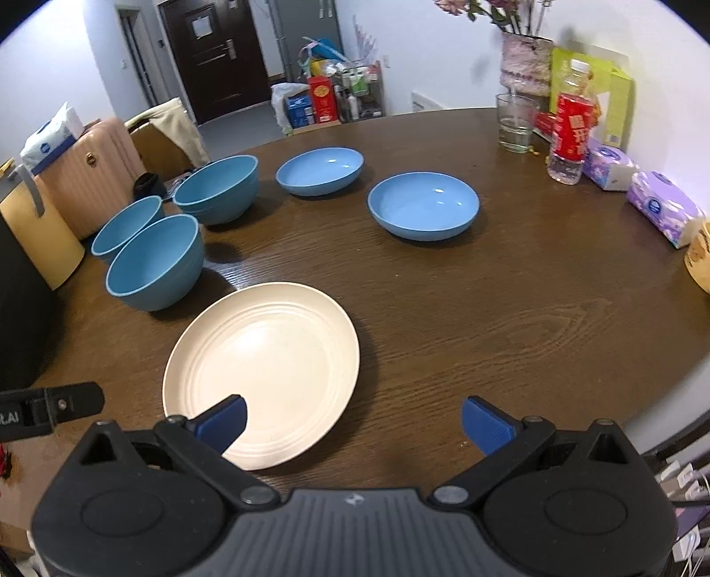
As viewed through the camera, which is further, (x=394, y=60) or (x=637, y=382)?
(x=394, y=60)

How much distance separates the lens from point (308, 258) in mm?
406

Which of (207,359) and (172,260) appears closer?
(207,359)

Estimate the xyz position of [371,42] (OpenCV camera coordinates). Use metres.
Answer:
(0.100, -1.801, 1.559)

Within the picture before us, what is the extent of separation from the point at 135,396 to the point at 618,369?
526 mm

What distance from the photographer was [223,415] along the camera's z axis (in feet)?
0.36

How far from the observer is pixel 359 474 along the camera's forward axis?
243mm

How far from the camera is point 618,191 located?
1.425 ft

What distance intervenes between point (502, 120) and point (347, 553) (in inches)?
27.16

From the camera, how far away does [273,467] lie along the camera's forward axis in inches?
10.03

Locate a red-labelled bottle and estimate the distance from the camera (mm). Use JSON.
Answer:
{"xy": [570, 129], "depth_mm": 372}

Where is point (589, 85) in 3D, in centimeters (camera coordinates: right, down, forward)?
(38.9, -39.2, 33.3)

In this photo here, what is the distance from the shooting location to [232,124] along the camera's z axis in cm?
344.9

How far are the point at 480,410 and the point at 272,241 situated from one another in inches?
15.35

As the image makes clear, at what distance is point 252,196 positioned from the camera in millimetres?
470

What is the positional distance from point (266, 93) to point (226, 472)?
5046mm

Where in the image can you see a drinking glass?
[515, 122]

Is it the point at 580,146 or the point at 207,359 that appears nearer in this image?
the point at 207,359

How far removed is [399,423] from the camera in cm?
26.6
